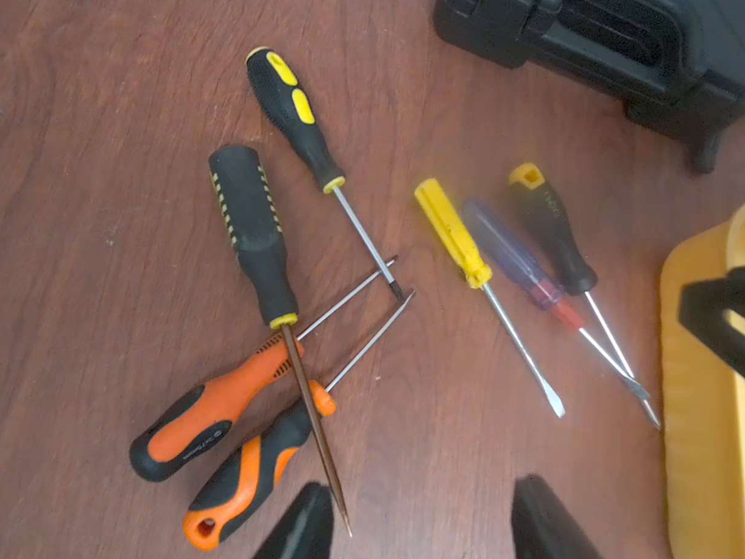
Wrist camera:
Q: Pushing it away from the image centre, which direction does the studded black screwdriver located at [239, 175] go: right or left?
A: left
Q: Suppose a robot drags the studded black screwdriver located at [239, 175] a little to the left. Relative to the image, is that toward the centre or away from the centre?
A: away from the centre
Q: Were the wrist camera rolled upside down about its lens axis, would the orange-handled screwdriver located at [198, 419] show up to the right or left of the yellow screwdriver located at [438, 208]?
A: right
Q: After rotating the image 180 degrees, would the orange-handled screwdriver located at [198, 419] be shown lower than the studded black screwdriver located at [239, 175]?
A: no
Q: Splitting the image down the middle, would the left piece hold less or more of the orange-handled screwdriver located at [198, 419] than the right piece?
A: more
